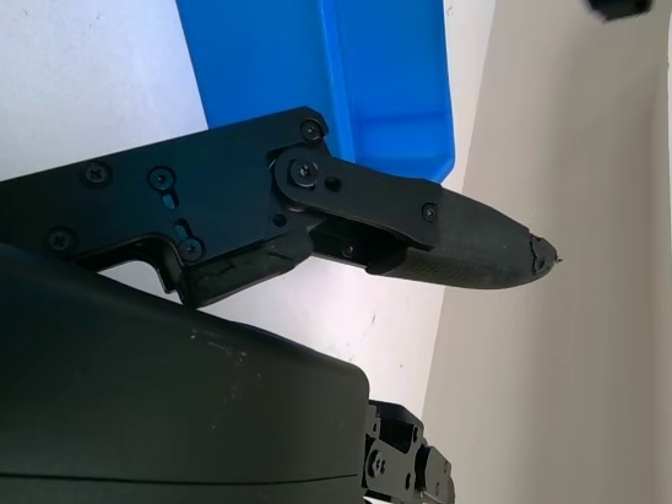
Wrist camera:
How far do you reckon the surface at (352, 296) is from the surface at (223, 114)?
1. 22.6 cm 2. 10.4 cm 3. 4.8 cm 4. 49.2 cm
1.
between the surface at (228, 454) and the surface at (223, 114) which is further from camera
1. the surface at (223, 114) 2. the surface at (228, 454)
1.
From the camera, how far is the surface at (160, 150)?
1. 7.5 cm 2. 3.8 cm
1.
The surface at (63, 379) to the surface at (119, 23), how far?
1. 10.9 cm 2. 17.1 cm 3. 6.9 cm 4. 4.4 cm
2.
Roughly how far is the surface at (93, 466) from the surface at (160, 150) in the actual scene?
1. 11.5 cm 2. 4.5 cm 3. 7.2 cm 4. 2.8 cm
2.
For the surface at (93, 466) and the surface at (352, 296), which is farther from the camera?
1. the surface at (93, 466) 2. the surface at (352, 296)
2.
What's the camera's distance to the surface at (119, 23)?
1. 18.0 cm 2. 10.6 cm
1.
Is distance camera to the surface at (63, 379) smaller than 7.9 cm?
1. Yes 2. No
1.
